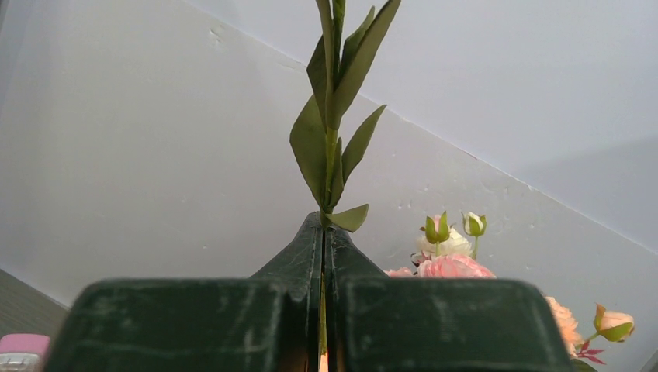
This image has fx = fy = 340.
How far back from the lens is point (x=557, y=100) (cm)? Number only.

46.6

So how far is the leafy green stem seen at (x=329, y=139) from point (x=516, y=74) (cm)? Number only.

46.1

